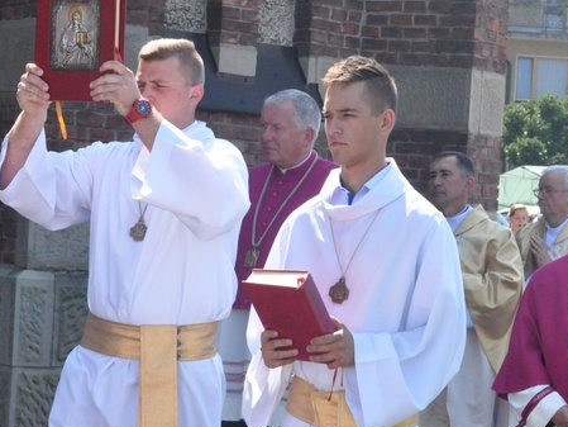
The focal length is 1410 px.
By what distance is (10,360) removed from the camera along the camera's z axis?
337 inches

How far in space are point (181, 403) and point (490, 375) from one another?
3.09 meters

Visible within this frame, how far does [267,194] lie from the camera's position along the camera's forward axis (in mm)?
6936

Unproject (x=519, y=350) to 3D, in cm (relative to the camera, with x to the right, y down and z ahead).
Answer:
(97, 56, 576)

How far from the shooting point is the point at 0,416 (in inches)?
341

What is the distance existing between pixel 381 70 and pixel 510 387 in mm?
1751

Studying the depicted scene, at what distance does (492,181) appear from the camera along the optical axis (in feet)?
33.4

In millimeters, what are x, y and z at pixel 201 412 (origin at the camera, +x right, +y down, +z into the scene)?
(-318, 768, 5429)

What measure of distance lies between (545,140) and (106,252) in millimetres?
38853

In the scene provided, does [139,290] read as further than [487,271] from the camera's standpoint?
No

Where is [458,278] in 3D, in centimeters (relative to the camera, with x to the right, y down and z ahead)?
(56, 21, 450)

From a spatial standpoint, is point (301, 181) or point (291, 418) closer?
point (291, 418)

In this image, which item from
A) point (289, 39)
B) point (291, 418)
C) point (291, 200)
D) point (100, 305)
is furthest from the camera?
point (289, 39)

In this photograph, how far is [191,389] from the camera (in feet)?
17.6

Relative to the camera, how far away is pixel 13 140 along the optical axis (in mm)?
5258

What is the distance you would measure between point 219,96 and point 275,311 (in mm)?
5129

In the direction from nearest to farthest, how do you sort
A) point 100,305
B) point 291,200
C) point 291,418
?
point 291,418 → point 100,305 → point 291,200

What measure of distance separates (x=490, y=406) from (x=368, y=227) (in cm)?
374

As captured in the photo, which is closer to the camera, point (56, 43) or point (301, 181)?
point (56, 43)

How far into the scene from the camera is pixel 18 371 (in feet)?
28.0

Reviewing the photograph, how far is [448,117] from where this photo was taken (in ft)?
32.4

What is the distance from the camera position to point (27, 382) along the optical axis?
855 centimetres

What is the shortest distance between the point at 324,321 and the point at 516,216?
1059 cm
